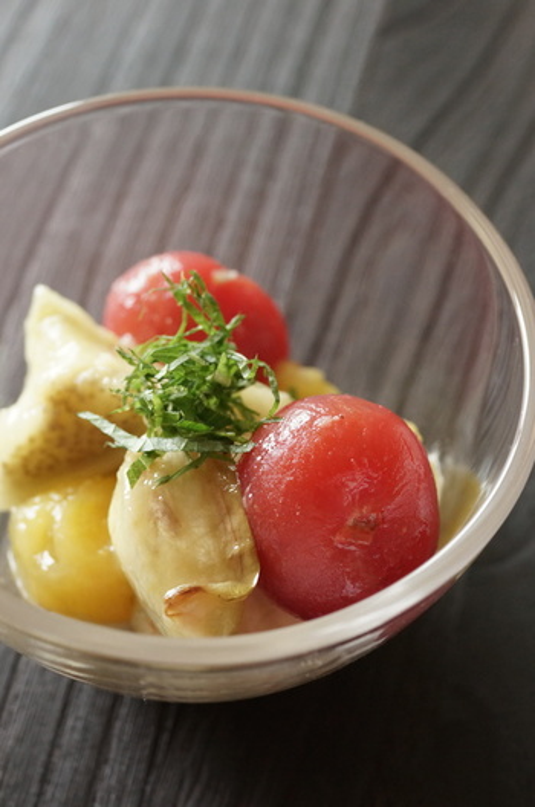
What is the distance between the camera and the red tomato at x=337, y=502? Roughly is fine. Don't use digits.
twelve inches
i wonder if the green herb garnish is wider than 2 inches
no
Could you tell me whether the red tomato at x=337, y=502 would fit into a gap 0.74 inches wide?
no
